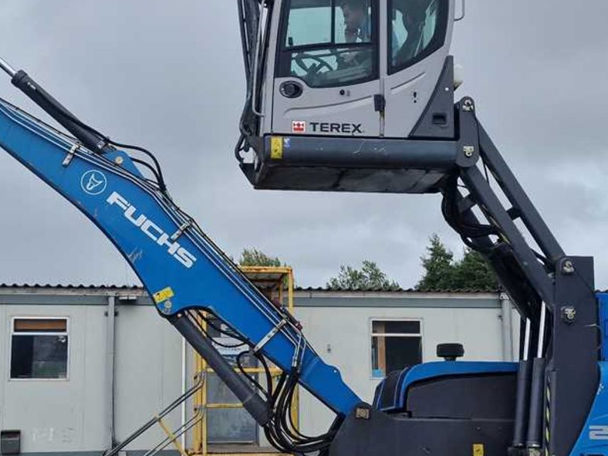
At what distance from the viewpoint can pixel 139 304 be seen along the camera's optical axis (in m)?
17.2

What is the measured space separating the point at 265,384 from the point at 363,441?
1.34m

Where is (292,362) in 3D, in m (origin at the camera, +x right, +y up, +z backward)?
(-0.11, -1.18, -8.74)

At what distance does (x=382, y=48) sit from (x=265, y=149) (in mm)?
1317

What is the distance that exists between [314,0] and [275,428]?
12.1ft

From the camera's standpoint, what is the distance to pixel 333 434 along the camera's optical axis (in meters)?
8.52

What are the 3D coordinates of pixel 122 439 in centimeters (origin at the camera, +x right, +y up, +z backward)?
(-311, -362, -1679)

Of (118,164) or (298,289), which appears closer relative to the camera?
(118,164)

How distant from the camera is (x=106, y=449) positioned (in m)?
16.7

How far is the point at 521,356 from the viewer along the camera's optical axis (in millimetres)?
9198

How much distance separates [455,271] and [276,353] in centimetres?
4454

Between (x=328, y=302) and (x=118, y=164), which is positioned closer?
(x=118, y=164)

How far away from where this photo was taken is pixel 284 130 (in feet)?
26.8

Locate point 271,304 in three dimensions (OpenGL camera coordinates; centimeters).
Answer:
(-29, -68, -878)

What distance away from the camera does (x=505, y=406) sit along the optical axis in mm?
8737

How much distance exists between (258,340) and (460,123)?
253 centimetres

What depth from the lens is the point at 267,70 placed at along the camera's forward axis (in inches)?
328

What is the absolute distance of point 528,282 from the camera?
8.82 meters

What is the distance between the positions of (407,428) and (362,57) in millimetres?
3157

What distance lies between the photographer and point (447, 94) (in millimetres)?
8541

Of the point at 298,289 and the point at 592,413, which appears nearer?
the point at 592,413
